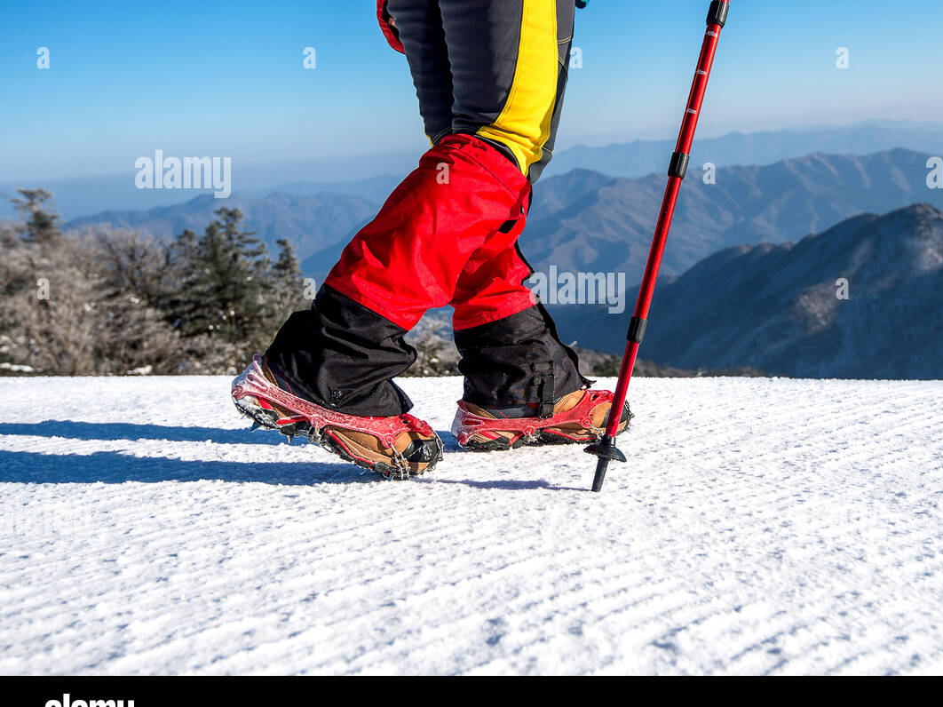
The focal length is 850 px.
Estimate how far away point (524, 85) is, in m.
1.107
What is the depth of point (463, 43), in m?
1.105
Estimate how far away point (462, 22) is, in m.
1.104
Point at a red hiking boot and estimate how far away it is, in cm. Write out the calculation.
Position in the image: (338, 429)
Opposite edges: (232, 388), (435, 462)
Size in the image = √((435 - 232)² + (462 - 388)²) = 216 px
Actual size ≈ 28.0 cm
Depth = focal length · actual size / size in the image = 850 · 28.0 / 216 = 110.2 cm
